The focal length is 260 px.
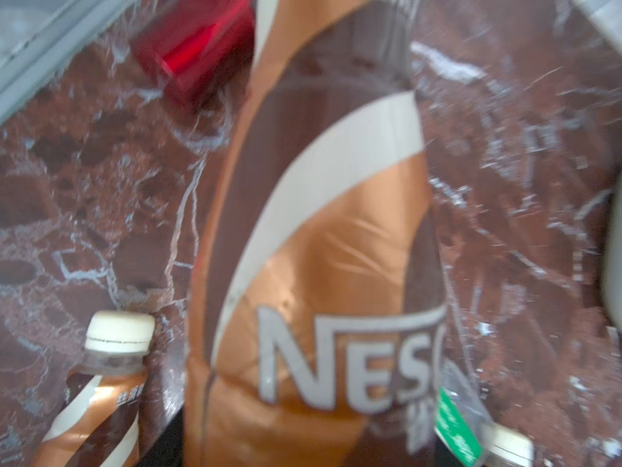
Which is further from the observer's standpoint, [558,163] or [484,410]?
[558,163]

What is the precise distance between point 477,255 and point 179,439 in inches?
10.04

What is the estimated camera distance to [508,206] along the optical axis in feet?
0.841

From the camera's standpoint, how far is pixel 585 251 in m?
0.276

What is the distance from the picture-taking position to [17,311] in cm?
14.9

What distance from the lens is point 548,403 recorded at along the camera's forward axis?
0.246 m

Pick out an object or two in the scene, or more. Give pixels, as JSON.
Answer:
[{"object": "coffee bottle", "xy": [321, 242]}]

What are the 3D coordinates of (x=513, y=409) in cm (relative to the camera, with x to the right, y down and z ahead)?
(17.4, 14.2, 23.6)

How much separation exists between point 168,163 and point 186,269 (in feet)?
0.232

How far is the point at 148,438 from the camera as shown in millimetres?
161

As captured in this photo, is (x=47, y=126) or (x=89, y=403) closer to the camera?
(x=89, y=403)

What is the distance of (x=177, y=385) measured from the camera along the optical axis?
0.168 m

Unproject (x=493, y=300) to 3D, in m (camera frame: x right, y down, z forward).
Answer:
(0.161, 0.055, 0.241)

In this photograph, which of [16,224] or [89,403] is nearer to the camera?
[89,403]

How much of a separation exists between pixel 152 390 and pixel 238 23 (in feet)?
0.749

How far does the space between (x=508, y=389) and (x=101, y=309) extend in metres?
0.325

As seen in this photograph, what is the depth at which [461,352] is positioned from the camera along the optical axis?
22.7 centimetres

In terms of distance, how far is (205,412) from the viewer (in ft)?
0.194
